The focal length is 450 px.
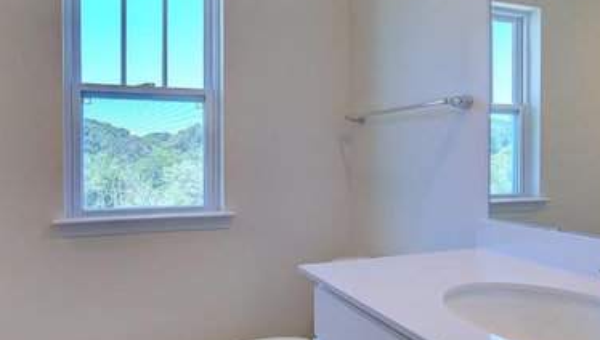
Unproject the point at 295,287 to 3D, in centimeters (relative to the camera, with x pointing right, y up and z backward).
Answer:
(-2, -54, -209)

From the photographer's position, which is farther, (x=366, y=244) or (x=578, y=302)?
(x=366, y=244)

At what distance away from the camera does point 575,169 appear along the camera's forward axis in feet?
3.90

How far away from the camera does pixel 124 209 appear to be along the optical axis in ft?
6.05

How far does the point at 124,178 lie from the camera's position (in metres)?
1.84

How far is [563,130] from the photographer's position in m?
1.22

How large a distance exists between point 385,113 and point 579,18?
0.79 metres

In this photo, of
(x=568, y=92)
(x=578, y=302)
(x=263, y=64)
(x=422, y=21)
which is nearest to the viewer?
(x=578, y=302)

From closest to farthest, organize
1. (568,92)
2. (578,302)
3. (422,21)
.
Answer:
(578,302) → (568,92) → (422,21)

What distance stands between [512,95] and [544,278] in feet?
1.77

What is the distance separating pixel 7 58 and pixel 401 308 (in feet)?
5.32

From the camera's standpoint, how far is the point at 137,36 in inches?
72.9

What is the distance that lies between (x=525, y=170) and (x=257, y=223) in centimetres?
111

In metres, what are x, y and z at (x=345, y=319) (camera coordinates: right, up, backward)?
(0.10, -0.33, -1.01)

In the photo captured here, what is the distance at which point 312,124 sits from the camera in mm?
2109

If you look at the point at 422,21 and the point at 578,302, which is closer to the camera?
the point at 578,302

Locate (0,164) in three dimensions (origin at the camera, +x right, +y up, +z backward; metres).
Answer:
(-1.11, 0.02, -1.61)

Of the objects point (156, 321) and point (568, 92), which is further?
point (156, 321)

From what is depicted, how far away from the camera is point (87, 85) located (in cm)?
176

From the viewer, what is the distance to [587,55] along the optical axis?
116 centimetres

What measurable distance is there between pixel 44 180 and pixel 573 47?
1.79 metres

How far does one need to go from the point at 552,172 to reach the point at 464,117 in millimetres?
326

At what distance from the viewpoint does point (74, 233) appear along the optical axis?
1.71 metres
